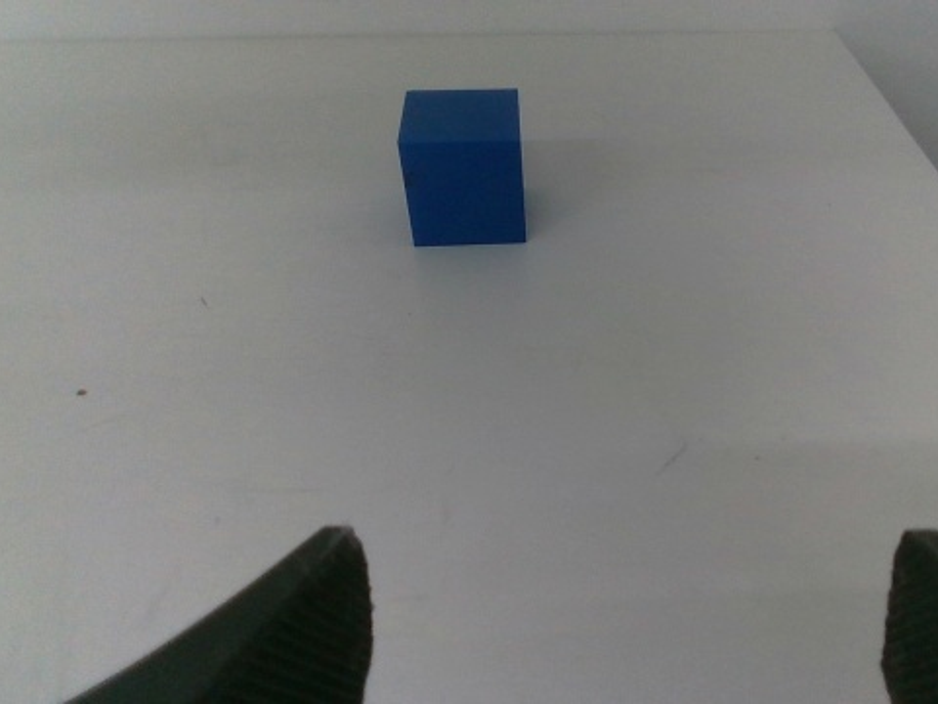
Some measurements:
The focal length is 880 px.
### Tell me the actual length of the blue cube. I need it in cm. Digits only.
7.0

### How much is the width of the blue cube, in cm? Digits only.
5.0

### Depth estimate for the blue cube, please. I need it in cm. Digits only.
37.1

